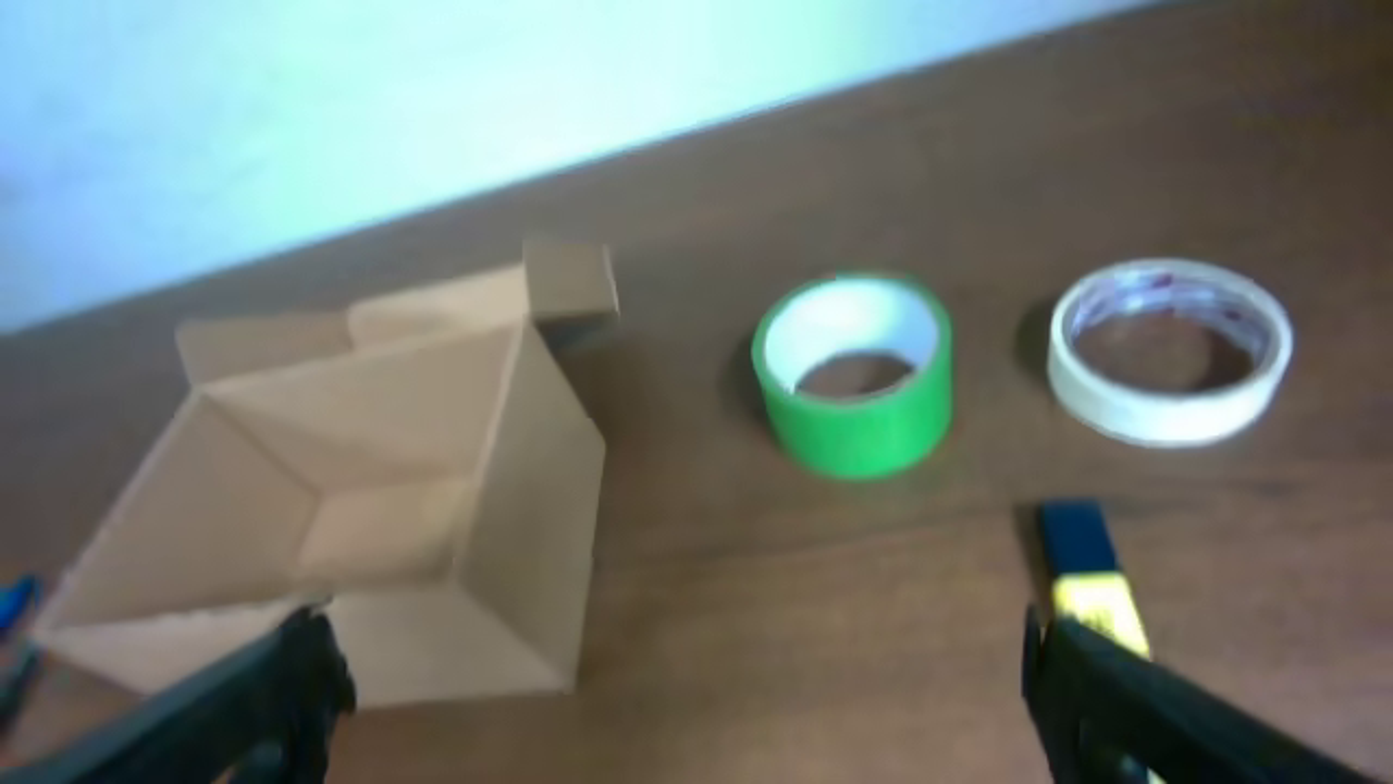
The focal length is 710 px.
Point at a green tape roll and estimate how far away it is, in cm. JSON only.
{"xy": [863, 436], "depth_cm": 31.1}
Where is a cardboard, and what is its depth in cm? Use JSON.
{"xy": [364, 480], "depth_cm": 41.8}
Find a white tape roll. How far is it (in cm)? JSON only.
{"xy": [1191, 290], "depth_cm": 33.5}
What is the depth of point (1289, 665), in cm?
23.9
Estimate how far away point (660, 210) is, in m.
0.534
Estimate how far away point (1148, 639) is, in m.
0.256
